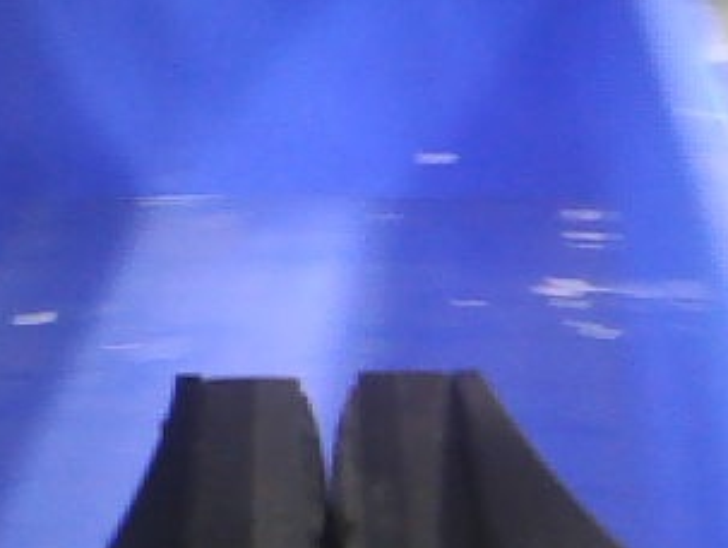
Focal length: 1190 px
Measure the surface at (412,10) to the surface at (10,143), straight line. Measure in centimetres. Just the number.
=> 22.5
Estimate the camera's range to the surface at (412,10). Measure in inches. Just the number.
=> 23.0
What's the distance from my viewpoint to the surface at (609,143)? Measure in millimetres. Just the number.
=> 573
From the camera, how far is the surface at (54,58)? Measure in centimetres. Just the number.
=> 61.5
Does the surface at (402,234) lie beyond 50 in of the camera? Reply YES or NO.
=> NO
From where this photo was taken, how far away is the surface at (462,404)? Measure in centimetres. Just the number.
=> 10.9
